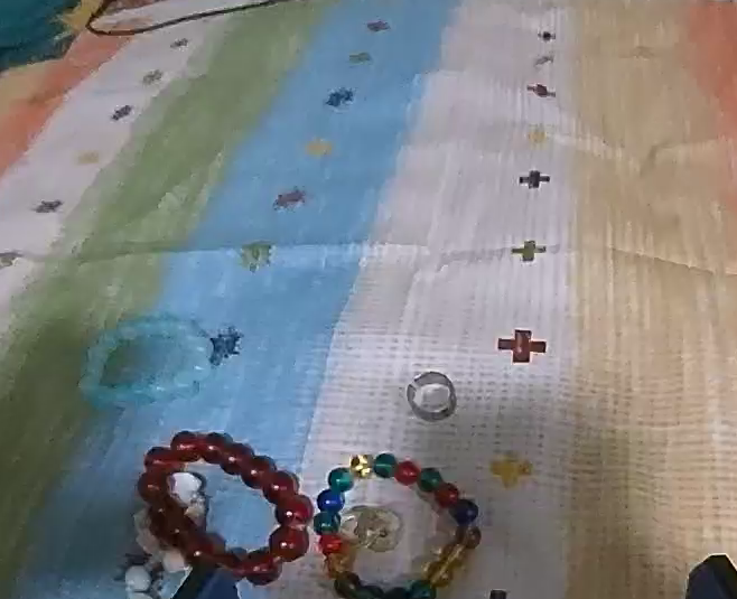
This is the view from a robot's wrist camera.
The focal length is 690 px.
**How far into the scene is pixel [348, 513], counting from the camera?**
About 25.2 centimeters.

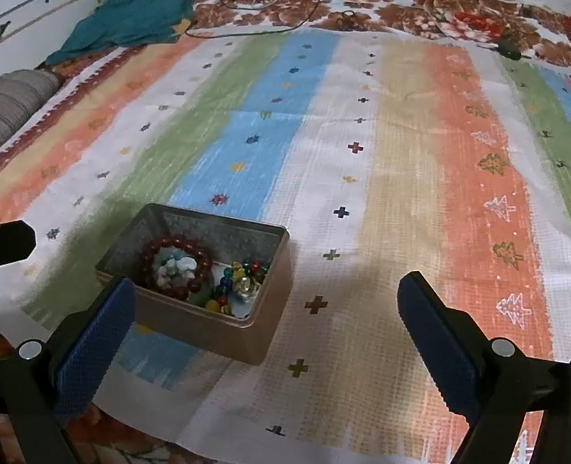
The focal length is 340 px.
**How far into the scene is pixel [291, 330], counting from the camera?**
About 27.1 centimeters.

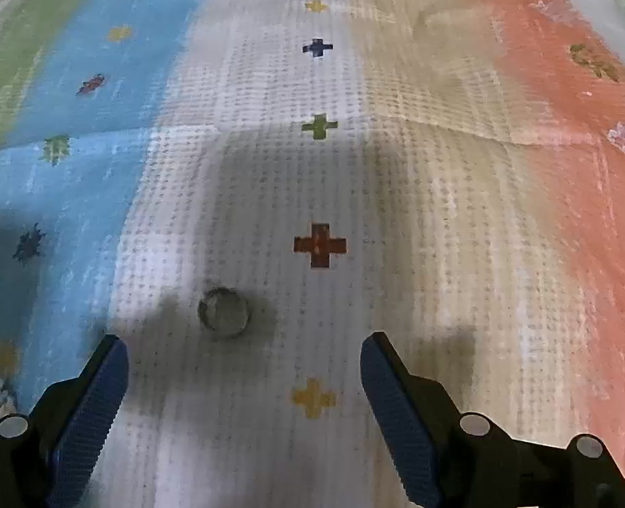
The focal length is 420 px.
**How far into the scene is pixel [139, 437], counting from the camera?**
About 13.7 centimeters.

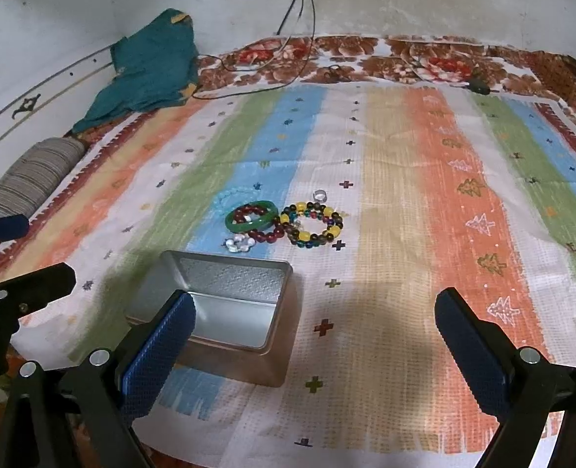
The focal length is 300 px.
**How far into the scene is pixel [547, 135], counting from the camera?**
About 47.5 centimeters.

